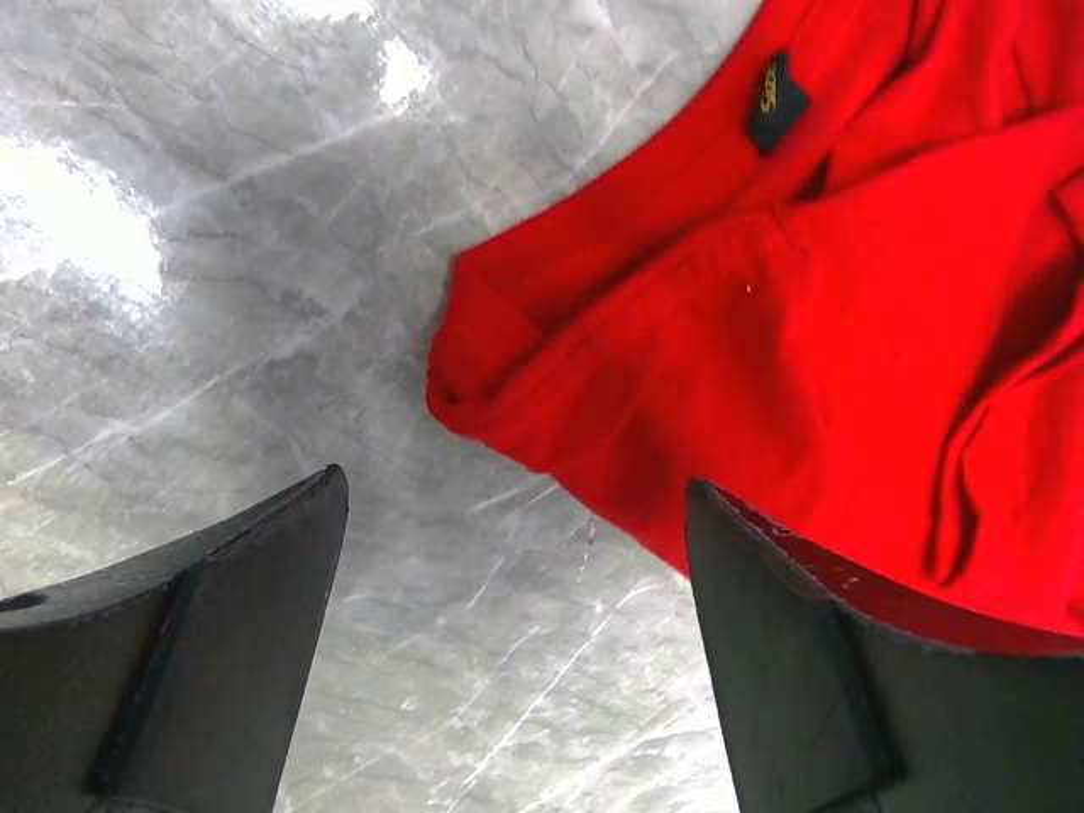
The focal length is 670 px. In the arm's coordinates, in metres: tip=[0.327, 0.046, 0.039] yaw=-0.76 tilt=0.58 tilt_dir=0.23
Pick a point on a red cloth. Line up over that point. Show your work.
Red cloth: pixel (830, 326)
Where the gripper would land: (498, 465)
Offset right in the picture ≈ 0.086 m
Offset up in the picture ≈ 0.030 m
Picture right, in the arm's axes = (cos(yaw), sin(yaw)) = (cos(-0.76), sin(-0.76)) = (0.725, -0.689)
Picture up, in the arm's axes = (-sin(yaw), cos(yaw)) = (0.689, 0.725)
Move = offset right × picture right + offset up × picture up = 0.086 × (0.725, -0.689) + 0.030 × (0.689, 0.725) = (0.083, -0.038) m
Goal = tip + move = (0.327, 0.046) + (0.083, -0.038) = (0.410, 0.008) m
Distance to move = √(0.083² + (-0.038)²) = 0.091 m
Lined up to begin with (within 0.02 m)? 0.091 ≥ 0.02, so no
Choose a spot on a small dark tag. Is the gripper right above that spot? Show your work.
Small dark tag: pixel (781, 102)
Where the gripper would land: (498, 465)
Offset right in the picture ≈ 0.069 m
Offset up in the picture ≈ 0.082 m
Picture right, in the arm's axes = (cos(yaw), sin(yaw)) = (cos(-0.76), sin(-0.76)) = (0.725, -0.689)
Picture up, in the arm's axes = (-sin(yaw), cos(yaw)) = (0.689, 0.725)
Move = offset right × picture right + offset up × picture up = 0.069 × (0.725, -0.689) + 0.082 × (0.689, 0.725) = (0.107, 0.012) m
Goal = tip + move = (0.327, 0.046) + (0.107, 0.012) = (0.434, 0.058) m
Distance to move = √(0.107² + 0.012²) = 0.108 m
Lined up (within 0.02 m)? 0.108 ≥ 0.02, so no
